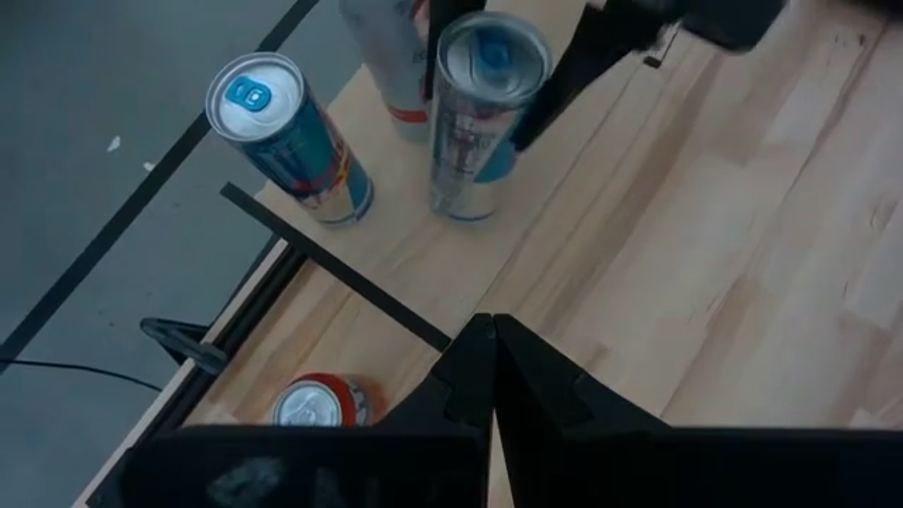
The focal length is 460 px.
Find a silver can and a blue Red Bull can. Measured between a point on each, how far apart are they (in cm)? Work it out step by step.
Silver can: pixel (494, 54), depth ≈ 20.3 cm
Blue Red Bull can: pixel (268, 117), depth ≈ 22.5 cm
Gap across the image ≈ 11.2 cm
Depth gap = 22.5 - 20.3 = 2.2 cm
Total distance = sqrt(gap across the image^2 + depth gap^2) = sqrt(11.2^2 + 2.2^2) = 11.4 cm
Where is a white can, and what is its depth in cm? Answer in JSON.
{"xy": [377, 40], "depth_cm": 25.0}
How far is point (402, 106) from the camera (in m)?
0.310
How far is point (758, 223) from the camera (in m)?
0.469
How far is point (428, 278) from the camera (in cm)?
33.2
